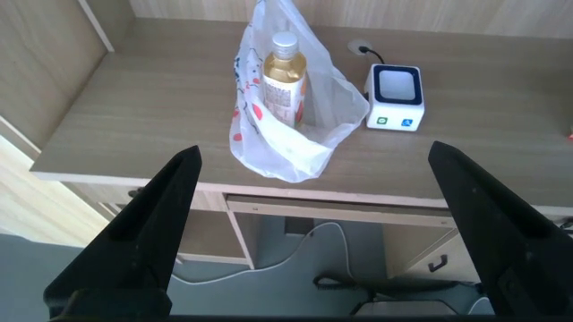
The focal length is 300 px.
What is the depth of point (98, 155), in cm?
51.4
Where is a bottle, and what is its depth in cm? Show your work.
Location: (285, 62)
Edges: (263, 79), (306, 79)
Size in the image = 306 − 263 = 43 px
Actual size ≈ 6.4 cm
Distance from the camera = focal length × actual size ÷ size in the image = 300 × 6.4 ÷ 43 = 44.7 cm
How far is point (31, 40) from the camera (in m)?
0.505
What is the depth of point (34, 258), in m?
1.128
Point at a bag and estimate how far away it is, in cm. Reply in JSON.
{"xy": [285, 152], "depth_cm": 44.4}
